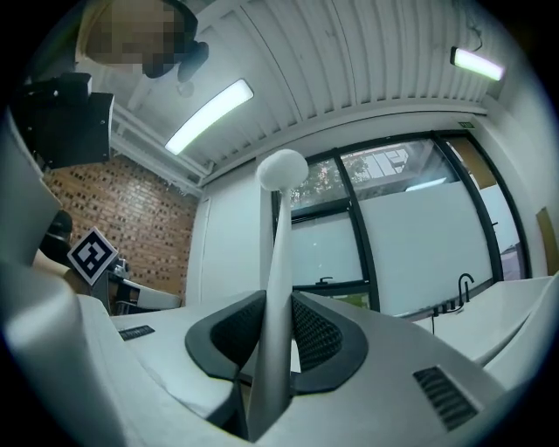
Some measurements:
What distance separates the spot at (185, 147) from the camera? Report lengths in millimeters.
1491
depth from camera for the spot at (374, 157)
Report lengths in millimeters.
1697
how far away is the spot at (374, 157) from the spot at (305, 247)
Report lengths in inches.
70.2
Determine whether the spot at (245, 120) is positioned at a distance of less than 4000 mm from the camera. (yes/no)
yes
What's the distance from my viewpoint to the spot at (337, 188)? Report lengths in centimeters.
175.8
